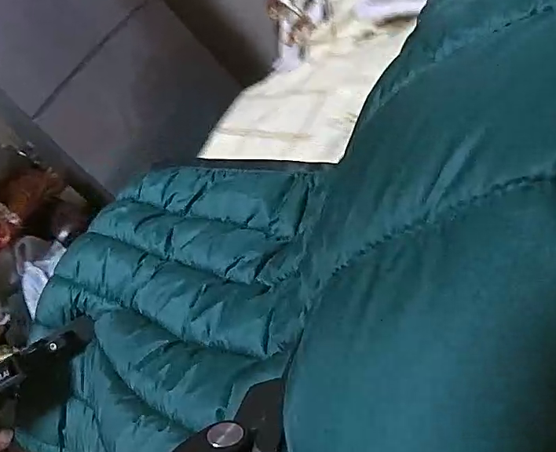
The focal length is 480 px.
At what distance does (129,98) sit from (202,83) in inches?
9.96

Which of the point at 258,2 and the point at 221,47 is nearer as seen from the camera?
the point at 258,2

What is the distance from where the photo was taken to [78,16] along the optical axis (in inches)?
48.79

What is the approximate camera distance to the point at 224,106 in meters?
1.551

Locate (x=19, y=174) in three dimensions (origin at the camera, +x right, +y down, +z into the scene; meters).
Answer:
(-0.805, -0.148, 1.334)

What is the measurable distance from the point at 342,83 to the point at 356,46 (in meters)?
0.131

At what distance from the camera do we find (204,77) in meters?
1.495

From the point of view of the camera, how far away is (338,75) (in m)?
0.689

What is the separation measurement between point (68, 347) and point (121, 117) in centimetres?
111.6

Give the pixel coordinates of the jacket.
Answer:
(510,210)

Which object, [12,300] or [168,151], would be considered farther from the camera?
[168,151]

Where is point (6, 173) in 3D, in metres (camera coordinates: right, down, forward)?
(-0.799, -0.142, 1.247)

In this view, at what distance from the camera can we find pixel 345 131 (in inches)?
21.12

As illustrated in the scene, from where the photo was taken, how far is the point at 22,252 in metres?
1.297

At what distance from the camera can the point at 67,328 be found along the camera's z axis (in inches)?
13.90

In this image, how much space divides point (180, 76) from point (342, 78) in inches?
35.55

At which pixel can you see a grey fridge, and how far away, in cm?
(31, 30), 116.7 cm

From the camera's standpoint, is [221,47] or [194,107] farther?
[221,47]

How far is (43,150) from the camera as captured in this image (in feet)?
4.384
